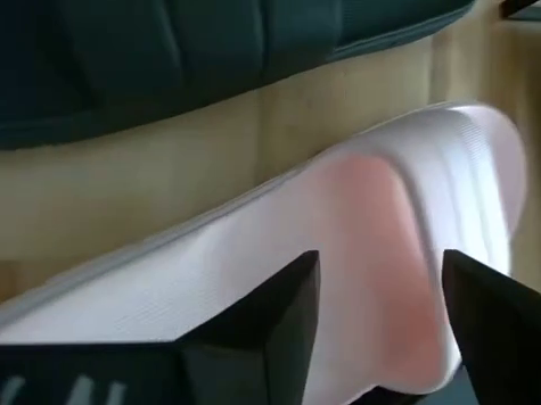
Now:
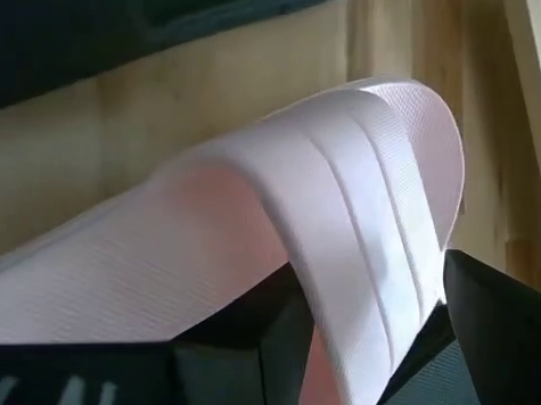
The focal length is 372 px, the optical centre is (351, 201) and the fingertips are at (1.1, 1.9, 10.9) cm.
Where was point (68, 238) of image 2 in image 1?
[254, 203]
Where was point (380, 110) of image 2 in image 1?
[471, 125]
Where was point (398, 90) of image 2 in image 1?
[481, 112]
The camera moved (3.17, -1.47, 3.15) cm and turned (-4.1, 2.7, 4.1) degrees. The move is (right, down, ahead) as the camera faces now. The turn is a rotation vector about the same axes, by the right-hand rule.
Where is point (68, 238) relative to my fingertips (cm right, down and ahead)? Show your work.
Match in image 1: (254, 203)
Lens distortion: small
Without the rotation = (254, 203) rotated by (4.1, -2.7, -4.1) degrees = (234, 184)
Disparity in x = 234 - 68 = 166 px
Pixels from centre = 234 - 351 = -117 px
Depth = (focal length * move right - pixels from centre * move ahead) / disparity = (372 * 3.17 - (-117) * 3.15) / 166 = (1179.24 - (-368.55)) / 166 = 1547.79 / 166 = 9.3 cm
Right of the camera = (x - centre x) * depth / focal length = (68 - 351) * 9.3 / 372 = -7.1 cm
Down from the camera = (y - centre y) * depth / focal length = (238 - 201) * 9.3 / 372 = 0.9 cm
Offset = (right, down, depth) - fingertips = (-7.1, 0.9, 9.3) - (1.1, 1.9, 10.9) = (-8.2, -1.0, -1.6) cm
Between the fingers? no
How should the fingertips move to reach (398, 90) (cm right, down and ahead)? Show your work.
Match in image 1: (481, 112)
Lens distortion: small
Without the rotation = (481, 112) rotated by (4.1, -2.7, -4.1) degrees = (456, 76)
Disparity in x = 456 - 398 = 58 px
Pixels from centre = 456 - 351 = 105 px
Depth = (focal length * move right - pixels from centre * move ahead) / disparity = (372 * 3.17 - 105 * 3.15) / 58 = (1179.24 - 330.75) / 58 = 848.49 / 58 = 14.6 cm
Right of the camera = (x - centre x) * depth / focal length = (398 - 351) * 14.6 / 372 = 1.8 cm
Down from the camera = (y - centre y) * depth / focal length = (90 - 201) * 14.6 / 372 = -4.4 cm
Offset = (right, down, depth) - fingertips = (1.8, -4.4, 14.6) - (1.1, 1.9, 10.9) = (0.7, -6.3, 3.7) cm
Between the fingers? no
